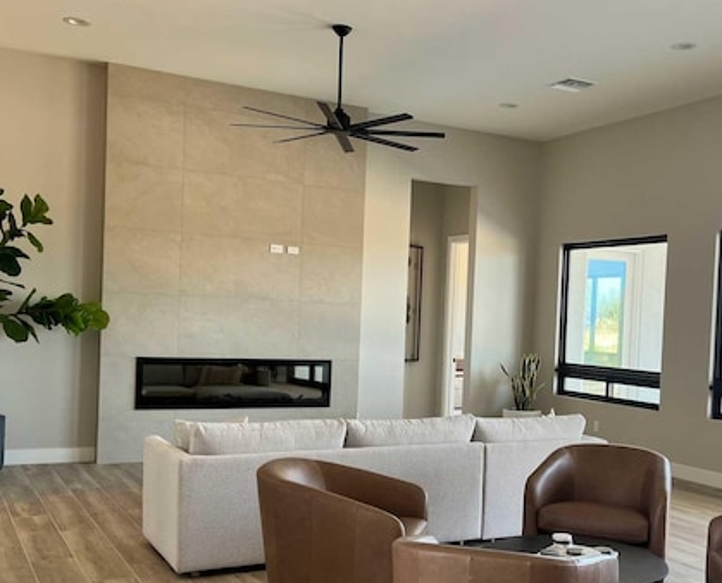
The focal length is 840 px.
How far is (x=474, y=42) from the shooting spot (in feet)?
21.1

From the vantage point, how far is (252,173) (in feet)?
26.7

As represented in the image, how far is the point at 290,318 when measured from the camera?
828 centimetres

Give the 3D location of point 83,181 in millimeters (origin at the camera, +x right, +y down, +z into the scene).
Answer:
(-2426, -951, 7673)

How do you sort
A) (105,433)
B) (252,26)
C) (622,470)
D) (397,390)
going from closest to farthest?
(622,470) → (252,26) → (105,433) → (397,390)

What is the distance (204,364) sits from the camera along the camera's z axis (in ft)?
26.0

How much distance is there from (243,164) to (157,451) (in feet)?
13.1

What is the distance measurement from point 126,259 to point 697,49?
5.01 metres

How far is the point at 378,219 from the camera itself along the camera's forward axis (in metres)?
8.94

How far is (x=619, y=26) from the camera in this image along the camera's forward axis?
231 inches

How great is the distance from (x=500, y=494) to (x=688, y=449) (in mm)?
3224

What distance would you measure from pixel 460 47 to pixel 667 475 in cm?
380

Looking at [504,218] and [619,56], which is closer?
[619,56]

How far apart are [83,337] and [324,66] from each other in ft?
10.4

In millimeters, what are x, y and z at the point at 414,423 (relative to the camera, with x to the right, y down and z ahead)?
(313, 772, 4870)

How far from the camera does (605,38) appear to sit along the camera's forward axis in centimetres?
614

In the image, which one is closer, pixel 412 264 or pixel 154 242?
pixel 154 242

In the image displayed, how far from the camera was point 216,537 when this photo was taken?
14.2ft

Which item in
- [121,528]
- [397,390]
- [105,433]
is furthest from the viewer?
[397,390]

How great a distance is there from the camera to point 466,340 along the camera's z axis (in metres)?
9.54

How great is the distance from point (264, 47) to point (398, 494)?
13.6 ft

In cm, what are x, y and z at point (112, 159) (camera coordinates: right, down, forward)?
(-215, -114, 759)

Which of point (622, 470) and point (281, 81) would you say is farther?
point (281, 81)
